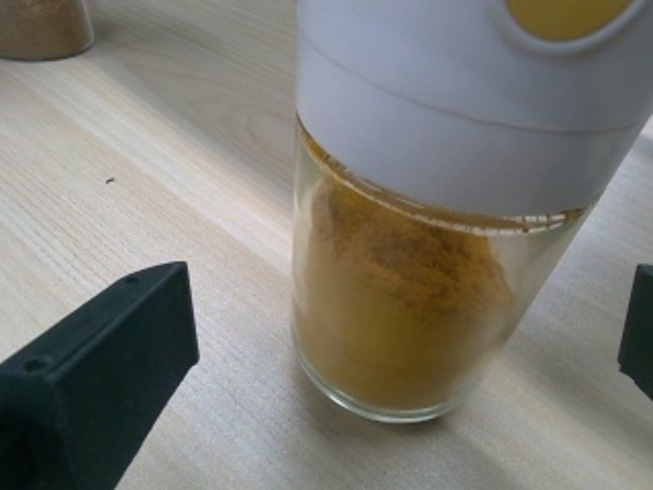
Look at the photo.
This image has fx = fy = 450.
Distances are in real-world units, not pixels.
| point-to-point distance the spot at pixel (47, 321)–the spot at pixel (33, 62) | 152 mm |
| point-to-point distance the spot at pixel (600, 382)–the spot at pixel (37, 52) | 261 mm |
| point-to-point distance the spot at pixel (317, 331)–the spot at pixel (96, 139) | 131 mm |
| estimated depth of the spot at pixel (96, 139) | 177 mm |
